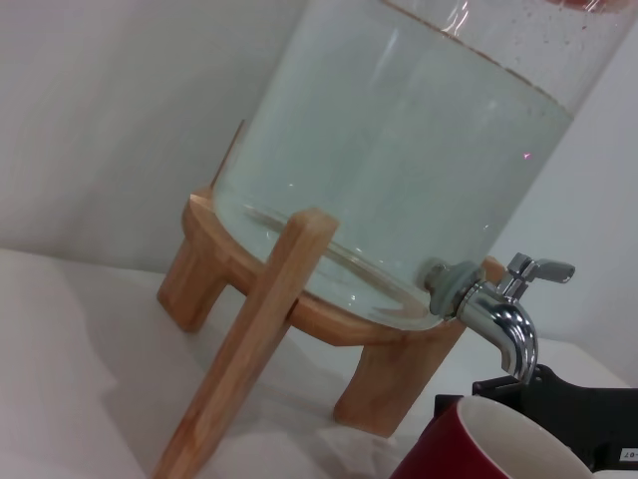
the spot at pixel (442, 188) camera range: 0.279 m
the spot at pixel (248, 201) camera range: 0.316 m
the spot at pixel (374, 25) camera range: 0.260 m
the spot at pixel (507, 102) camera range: 0.259 m
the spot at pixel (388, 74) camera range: 0.263 m
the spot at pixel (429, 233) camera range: 0.290 m
